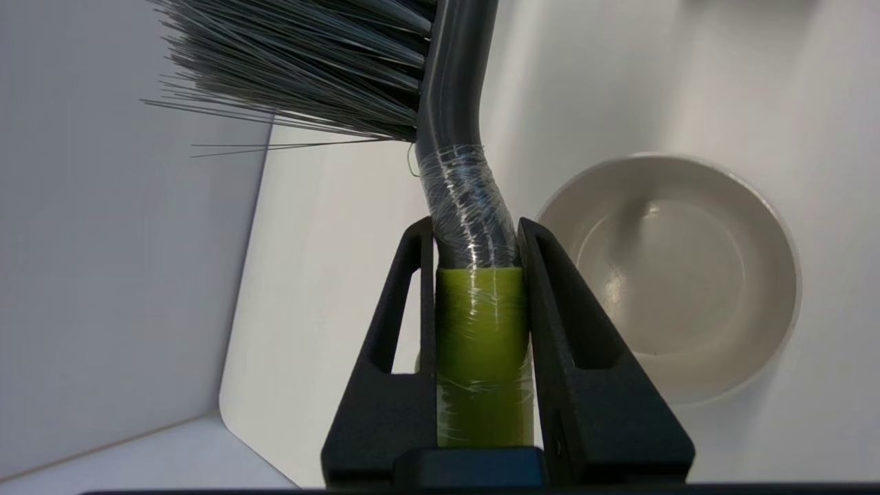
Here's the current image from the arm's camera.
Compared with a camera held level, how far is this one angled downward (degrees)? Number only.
58

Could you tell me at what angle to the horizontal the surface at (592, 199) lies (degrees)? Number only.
78

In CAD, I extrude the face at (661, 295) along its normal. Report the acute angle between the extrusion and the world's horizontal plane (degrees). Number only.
89

